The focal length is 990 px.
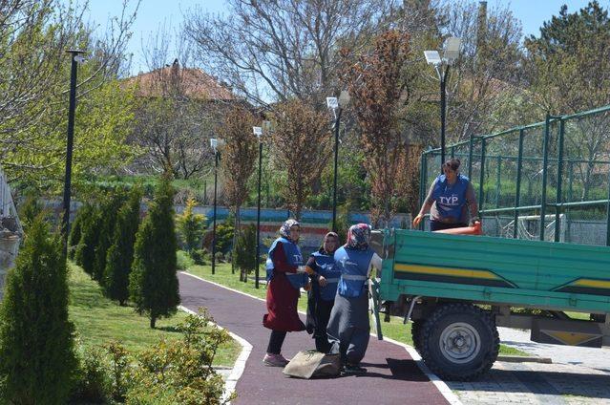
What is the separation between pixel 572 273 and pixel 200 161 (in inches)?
1819

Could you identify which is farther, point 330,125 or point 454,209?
point 330,125

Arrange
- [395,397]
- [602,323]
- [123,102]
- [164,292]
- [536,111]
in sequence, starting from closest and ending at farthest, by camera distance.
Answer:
1. [395,397]
2. [602,323]
3. [164,292]
4. [123,102]
5. [536,111]

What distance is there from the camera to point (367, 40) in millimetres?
44374

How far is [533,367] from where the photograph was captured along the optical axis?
43.4 feet

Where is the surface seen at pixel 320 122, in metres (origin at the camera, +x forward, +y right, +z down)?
(33.41, 0.52, -2.69)

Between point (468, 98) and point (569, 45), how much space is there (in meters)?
11.0

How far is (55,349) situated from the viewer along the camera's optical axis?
7.72 m

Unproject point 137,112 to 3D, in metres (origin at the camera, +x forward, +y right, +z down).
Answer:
(54.07, -9.13, -4.93)

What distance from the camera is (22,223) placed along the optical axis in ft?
56.2

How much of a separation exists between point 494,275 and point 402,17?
1361 inches

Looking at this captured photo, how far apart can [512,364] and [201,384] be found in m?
6.48

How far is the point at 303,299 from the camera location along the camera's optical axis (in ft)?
83.4

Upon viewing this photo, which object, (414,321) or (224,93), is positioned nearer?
(414,321)

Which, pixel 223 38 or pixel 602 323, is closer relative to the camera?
pixel 602 323

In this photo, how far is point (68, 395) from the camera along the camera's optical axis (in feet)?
26.8

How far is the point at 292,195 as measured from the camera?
111ft

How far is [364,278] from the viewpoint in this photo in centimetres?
1186

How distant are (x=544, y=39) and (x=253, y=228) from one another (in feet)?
94.5

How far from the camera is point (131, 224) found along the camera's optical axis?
2100 cm

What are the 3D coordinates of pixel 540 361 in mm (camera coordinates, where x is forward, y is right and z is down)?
(13764, 3283, 2213)

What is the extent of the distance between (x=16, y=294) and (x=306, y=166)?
25.7 meters

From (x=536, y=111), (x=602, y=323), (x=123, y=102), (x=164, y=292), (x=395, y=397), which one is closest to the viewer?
(x=395, y=397)
